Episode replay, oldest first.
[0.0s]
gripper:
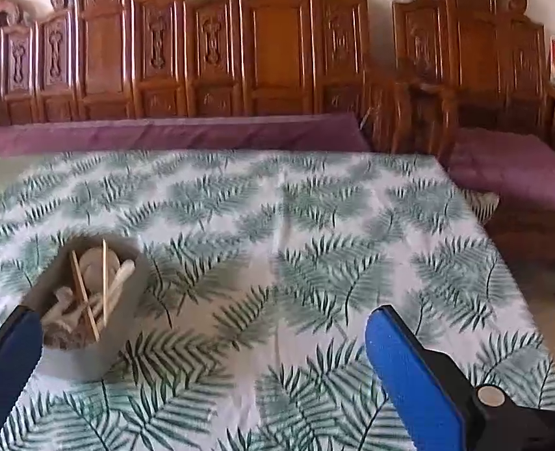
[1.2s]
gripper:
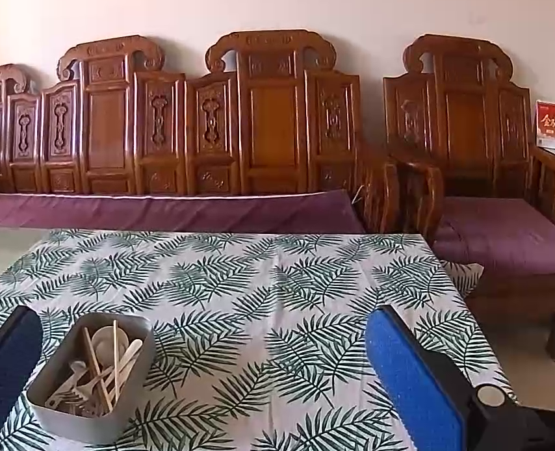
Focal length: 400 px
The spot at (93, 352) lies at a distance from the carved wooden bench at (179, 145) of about 46 inches.
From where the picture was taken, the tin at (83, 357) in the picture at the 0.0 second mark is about 14 inches away.
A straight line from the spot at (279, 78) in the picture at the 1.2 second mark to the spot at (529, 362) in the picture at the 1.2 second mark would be 53 inches long.
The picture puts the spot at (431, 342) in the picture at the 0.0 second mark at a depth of 17 inches.
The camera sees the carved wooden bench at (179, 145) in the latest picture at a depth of 62 inches.
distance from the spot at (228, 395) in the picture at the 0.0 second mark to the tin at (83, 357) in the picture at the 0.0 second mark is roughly 6 inches
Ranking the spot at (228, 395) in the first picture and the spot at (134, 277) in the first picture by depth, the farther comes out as the spot at (134, 277) in the first picture.
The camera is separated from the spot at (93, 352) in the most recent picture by 20 inches.
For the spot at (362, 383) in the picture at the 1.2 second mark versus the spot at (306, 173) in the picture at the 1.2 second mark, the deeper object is the spot at (306, 173) in the picture at the 1.2 second mark.
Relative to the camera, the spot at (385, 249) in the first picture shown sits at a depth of 23 inches.
